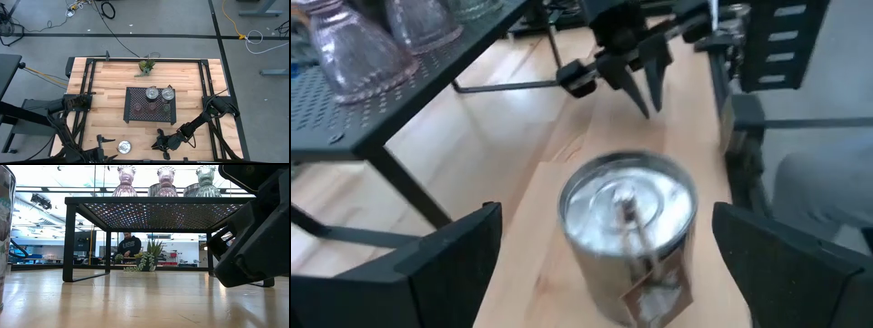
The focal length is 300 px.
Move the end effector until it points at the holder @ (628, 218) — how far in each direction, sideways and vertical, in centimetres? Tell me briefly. The offset is 1 centimeter right and 2 centimeters down.
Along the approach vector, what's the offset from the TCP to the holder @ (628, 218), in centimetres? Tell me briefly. Around 4 centimeters to go.
